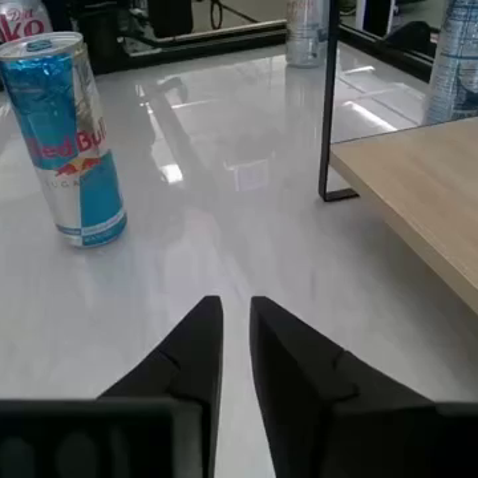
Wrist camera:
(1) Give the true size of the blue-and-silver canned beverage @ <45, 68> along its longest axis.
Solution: Probably 13.8 cm.
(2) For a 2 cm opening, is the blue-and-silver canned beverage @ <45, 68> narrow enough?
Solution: No.
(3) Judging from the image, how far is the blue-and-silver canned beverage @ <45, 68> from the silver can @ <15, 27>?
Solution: About 38.7 cm, straight-line.
